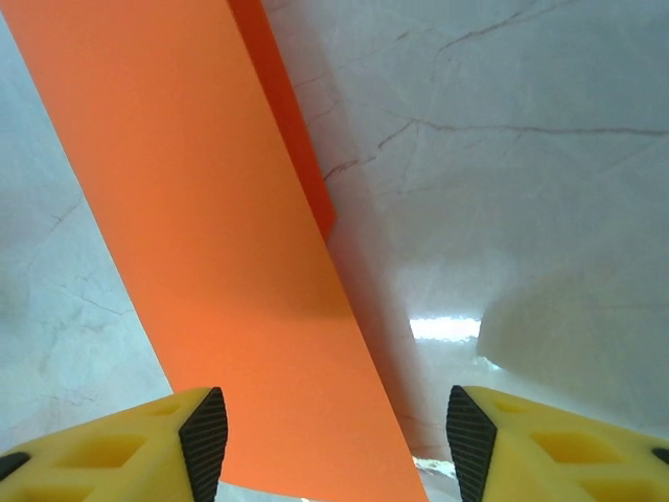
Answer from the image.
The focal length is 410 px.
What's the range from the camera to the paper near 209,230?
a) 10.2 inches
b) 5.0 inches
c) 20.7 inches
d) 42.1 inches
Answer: b)
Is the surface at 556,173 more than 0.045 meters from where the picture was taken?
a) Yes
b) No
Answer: a)
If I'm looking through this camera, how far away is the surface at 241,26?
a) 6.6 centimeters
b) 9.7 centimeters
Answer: b)
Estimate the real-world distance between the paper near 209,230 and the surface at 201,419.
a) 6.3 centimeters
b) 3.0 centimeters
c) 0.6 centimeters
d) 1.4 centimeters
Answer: a)
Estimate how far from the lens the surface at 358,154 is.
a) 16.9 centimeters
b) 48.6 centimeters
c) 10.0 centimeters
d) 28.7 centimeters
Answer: c)
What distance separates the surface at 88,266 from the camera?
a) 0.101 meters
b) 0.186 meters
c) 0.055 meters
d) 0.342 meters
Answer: b)
